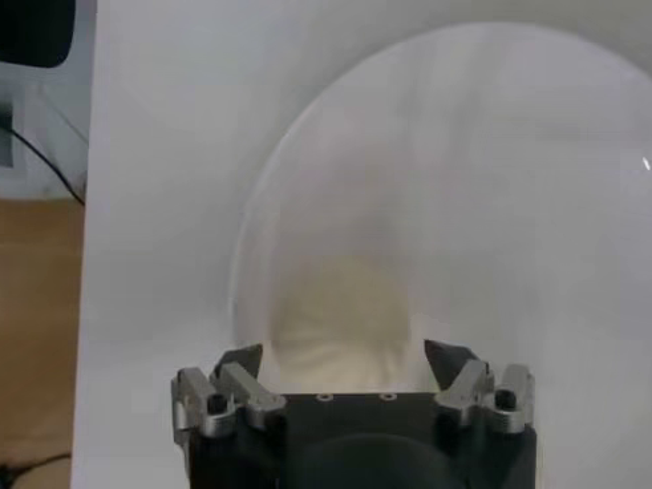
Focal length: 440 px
How much farther from the viewer is the spot at pixel <65, 84> than the spot at pixel <449, 91>? Answer in a sentence.
The spot at pixel <65, 84> is farther from the camera than the spot at pixel <449, 91> by 48.5 cm.

What's the range from the camera to the spot at pixel <40, 298>? Answer in a sentence.
The depth of the spot at pixel <40, 298> is 100.1 cm.

From the camera, how far is the spot at pixel <27, 469>? Answer in a sentence.
Looking through the camera, the spot at pixel <27, 469> is about 100.5 cm away.

Please report the distance between the lens and the spot at pixel <478, 271>. Answer in a sentence.
The distance between the lens and the spot at pixel <478, 271> is 26.6 cm.

The spot at pixel <234, 449>: more than 6 cm from the lens or not?
yes

